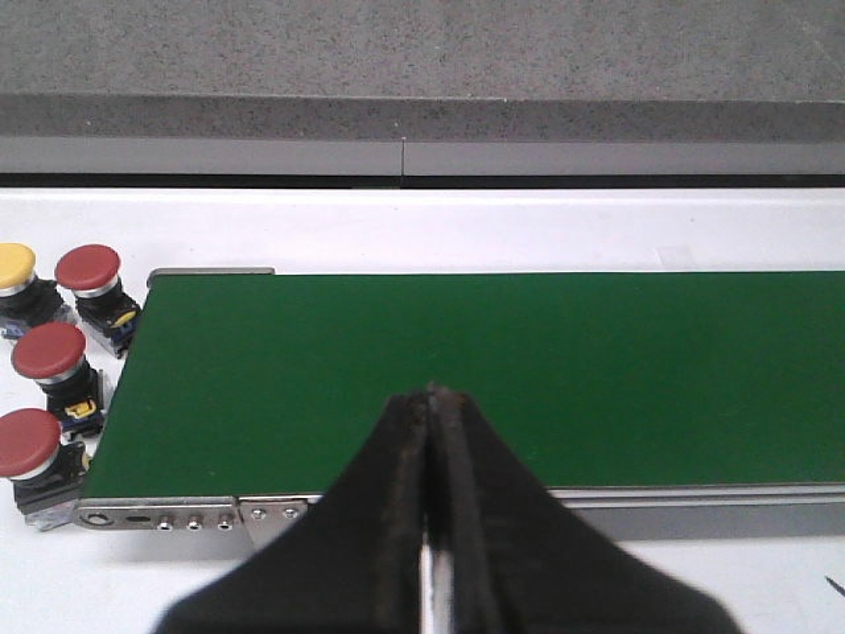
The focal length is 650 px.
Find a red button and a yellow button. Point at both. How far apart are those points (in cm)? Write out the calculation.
Red button: at (31, 432), depth ≈ 33.0 cm
Yellow button: at (16, 256), depth ≈ 40.9 cm
Gap in the image plane ≈ 10.8 cm
Depth gap = 40.9 - 33.0 = 7.9 cm
Distance = sqrt(gap in the image plane^2 + depth gap^2) = sqrt(10.8^2 + 7.9^2) = 13.4 cm
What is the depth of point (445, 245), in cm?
53.8
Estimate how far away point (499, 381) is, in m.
0.369
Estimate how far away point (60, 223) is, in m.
0.535
